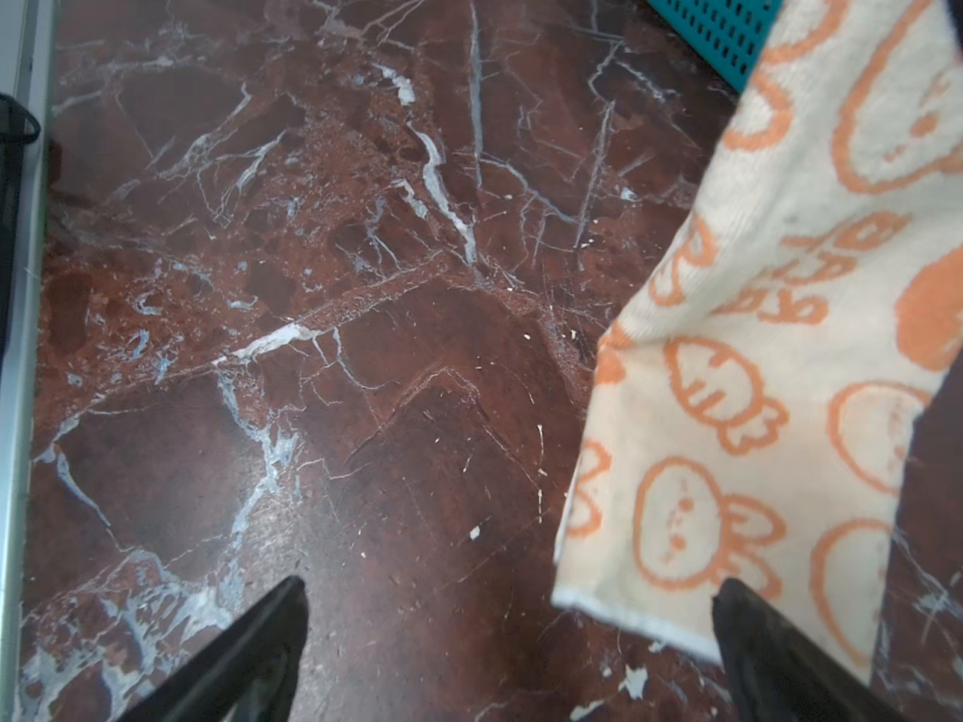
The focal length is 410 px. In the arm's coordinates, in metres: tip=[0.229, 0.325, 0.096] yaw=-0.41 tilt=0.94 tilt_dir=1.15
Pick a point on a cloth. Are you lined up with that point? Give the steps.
Cloth: at (811, 327)
Where the gripper would land if it went straight down: (497, 592)
Error right in the picture ≈ 0.127 m
Error up in the picture ≈ 0.089 m
Picture right, in the arm's axes = (cos(yaw), sin(yaw)) = (cos(-0.41), sin(-0.41)) = (0.917, -0.399)
Picture up, in the arm's axes = (-sin(yaw), cos(yaw)) = (0.399, 0.917)
Move = error right × picture right + error up × picture up = 0.127 × (0.917, -0.399) + 0.089 × (0.399, 0.917) = (0.152, 0.031) m
New position = tip + move = (0.229, 0.325) + (0.152, 0.031) = (0.381, 0.356) m
Length of the move = √(0.152² + 0.031²) = 0.155 m
Lined up (within 0.02 m)? 0.155 ≥ 0.02, so no
